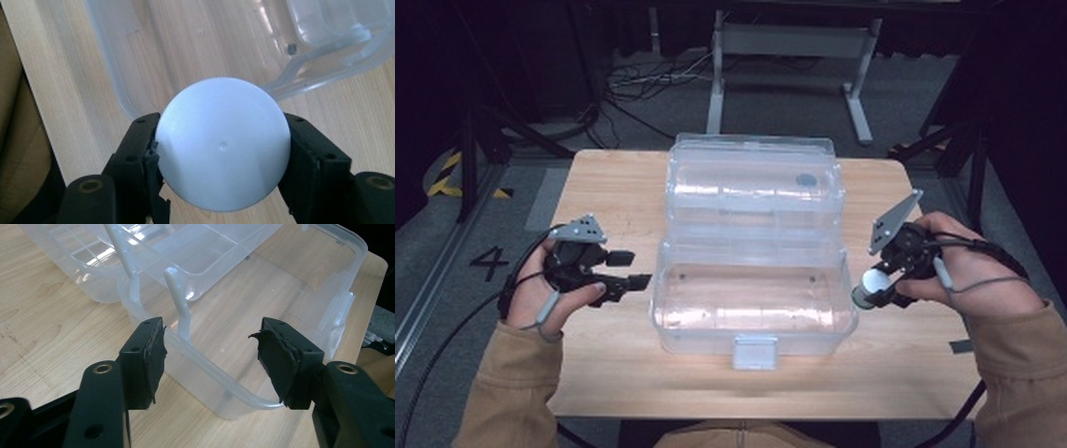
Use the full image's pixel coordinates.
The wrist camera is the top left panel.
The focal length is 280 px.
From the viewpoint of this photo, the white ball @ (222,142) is 7.2cm away.
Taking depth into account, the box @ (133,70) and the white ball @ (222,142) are 21.2cm apart.
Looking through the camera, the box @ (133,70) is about 26.8cm away.
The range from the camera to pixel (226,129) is 7.2cm.
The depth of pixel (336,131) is 28.1cm.
